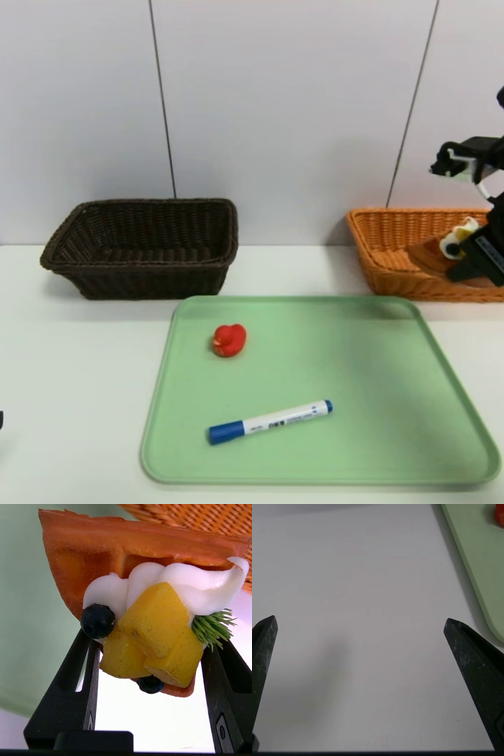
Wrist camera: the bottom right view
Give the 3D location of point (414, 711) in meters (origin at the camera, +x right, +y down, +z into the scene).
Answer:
(0.033, 0.077, 0.222)

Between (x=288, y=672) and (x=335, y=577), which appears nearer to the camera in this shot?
(x=288, y=672)

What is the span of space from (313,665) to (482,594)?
0.669 ft

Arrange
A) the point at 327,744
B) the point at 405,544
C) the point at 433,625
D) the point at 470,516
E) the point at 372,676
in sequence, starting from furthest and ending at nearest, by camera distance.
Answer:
1. the point at 470,516
2. the point at 405,544
3. the point at 433,625
4. the point at 372,676
5. the point at 327,744

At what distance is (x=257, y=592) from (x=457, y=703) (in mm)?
241

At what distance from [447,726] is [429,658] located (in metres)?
0.07

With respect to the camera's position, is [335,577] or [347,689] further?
[335,577]

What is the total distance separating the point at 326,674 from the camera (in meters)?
0.22

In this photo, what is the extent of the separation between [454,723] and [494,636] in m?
0.10

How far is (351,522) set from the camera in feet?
0.95

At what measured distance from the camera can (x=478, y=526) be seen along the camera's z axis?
311mm

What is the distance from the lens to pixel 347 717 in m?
0.21

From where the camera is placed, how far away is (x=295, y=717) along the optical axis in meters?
0.20

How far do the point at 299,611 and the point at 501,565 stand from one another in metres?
0.24

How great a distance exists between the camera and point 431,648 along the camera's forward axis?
24.7 centimetres

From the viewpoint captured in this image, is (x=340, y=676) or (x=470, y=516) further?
(x=470, y=516)

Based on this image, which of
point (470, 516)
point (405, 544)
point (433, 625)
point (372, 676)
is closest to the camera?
point (372, 676)

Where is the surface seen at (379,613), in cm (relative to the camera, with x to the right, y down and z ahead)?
(0.1, -1.8, 25.2)

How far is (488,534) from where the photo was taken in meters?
0.31

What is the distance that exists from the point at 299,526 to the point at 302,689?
0.20 meters

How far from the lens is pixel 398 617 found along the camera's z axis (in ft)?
0.83

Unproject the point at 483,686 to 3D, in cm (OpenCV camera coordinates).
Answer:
(4.1, 2.3, 9.6)

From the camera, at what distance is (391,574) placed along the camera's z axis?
27.1 cm
